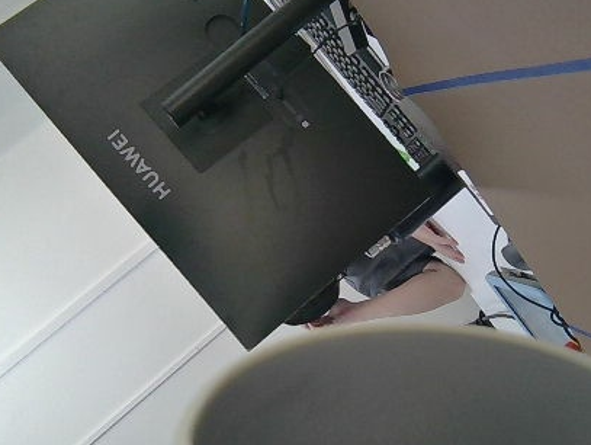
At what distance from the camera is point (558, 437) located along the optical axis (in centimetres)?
13.1

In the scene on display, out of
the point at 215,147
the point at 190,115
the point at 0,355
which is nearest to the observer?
the point at 190,115

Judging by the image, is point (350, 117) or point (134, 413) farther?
point (134, 413)

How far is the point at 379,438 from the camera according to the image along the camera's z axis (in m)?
0.14

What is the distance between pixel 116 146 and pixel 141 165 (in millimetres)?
40

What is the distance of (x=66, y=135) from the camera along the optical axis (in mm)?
884

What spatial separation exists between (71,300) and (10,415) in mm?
490

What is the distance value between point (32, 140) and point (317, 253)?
1964 millimetres

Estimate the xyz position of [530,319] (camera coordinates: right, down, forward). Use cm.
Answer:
(45.5, 18.7, 126.0)

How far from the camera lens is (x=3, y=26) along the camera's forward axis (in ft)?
3.03

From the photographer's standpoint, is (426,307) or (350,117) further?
(426,307)

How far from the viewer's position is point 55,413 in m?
2.64

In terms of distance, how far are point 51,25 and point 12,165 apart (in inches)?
68.74

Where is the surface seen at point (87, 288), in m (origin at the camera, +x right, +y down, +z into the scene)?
(-0.785, 0.253, 2.623)

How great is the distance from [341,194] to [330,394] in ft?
2.42

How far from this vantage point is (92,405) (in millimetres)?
2663

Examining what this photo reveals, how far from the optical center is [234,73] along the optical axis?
0.82 m

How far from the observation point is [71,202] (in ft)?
8.47

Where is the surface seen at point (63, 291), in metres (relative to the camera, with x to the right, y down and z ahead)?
(-0.870, 0.262, 2.605)

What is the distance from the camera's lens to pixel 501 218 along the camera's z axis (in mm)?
826

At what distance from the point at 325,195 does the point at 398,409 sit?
733 millimetres

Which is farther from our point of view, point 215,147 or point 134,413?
point 134,413

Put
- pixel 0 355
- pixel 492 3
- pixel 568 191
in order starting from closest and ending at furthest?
pixel 492 3
pixel 568 191
pixel 0 355
